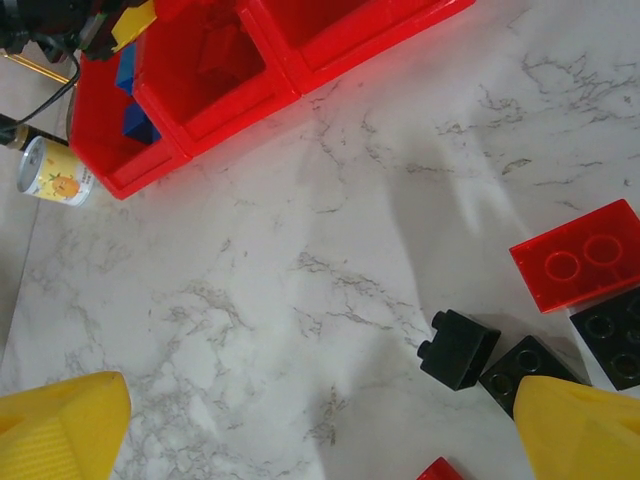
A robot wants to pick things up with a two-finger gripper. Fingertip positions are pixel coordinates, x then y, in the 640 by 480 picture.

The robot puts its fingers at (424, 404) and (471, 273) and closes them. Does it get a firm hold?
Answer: Yes

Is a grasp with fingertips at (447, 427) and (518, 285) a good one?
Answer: Yes

